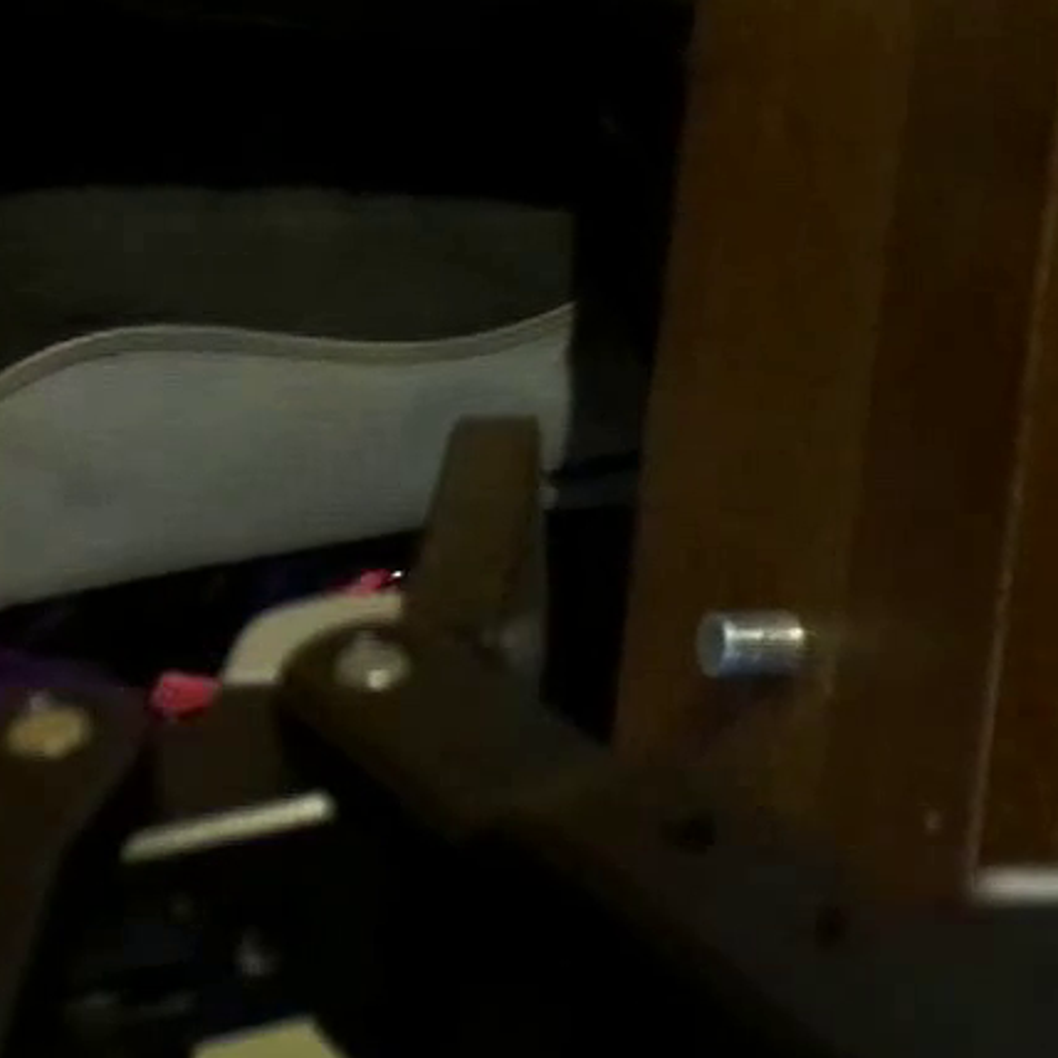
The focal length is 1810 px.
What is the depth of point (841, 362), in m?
0.328
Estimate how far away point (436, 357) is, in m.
0.475
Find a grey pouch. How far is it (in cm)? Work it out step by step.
Position in the image: (176, 448)
Endpoints: (234, 330), (276, 551)
Apparent size = sqrt((276 - 234)^2 + (551 - 330)^2) = 225 px
True size: about 5.9 cm
Distance from the camera = focal length * true size / apparent size = 1810 * 5.9 / 225 = 47.5 cm
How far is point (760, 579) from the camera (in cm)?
34.6
